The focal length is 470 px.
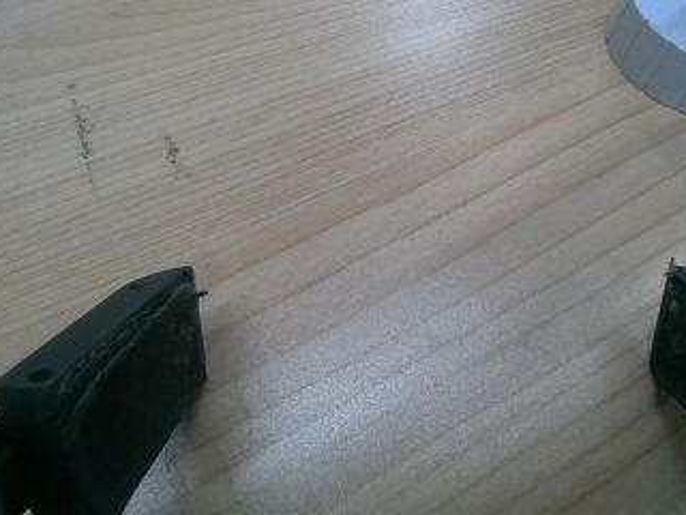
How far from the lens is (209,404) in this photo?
9.4 cm

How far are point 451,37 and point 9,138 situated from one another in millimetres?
126

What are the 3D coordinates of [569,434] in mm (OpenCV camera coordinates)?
(43, 34, 86)

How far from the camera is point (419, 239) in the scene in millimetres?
107

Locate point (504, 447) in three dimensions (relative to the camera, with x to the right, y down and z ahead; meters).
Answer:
(0.031, 0.036, 0.086)

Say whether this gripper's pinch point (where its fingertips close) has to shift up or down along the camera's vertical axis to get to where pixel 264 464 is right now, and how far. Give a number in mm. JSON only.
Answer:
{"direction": "down", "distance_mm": 31}

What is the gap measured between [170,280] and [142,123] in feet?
0.230

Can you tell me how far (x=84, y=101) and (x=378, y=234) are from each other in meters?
0.093

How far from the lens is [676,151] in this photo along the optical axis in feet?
0.371

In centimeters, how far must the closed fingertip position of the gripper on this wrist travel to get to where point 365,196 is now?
2.5

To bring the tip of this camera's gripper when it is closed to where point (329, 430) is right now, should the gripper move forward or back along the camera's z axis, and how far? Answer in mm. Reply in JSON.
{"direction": "back", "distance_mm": 22}

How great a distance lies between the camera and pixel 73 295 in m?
0.108

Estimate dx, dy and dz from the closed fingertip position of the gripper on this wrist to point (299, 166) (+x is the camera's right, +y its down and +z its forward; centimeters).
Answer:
(-2.9, -3.1, 0.7)

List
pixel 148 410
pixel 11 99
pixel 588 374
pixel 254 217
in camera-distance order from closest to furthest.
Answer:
pixel 148 410, pixel 588 374, pixel 254 217, pixel 11 99

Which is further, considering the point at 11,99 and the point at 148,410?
the point at 11,99

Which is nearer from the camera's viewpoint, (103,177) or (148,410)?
(148,410)

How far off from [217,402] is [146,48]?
0.109 metres

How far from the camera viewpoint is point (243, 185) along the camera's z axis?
11.8 cm

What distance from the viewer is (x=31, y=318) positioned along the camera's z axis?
0.348 ft

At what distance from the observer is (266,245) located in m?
0.110

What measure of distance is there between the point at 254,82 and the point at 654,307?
0.117m

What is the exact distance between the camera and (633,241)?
0.103 m

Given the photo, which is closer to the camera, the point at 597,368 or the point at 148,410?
the point at 148,410

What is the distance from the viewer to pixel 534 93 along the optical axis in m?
0.125

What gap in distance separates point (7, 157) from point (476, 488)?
138 mm

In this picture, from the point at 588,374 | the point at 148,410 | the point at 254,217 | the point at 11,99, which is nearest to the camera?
the point at 148,410

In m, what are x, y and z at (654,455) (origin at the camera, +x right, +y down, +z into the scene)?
(0.058, 0.037, 0.083)
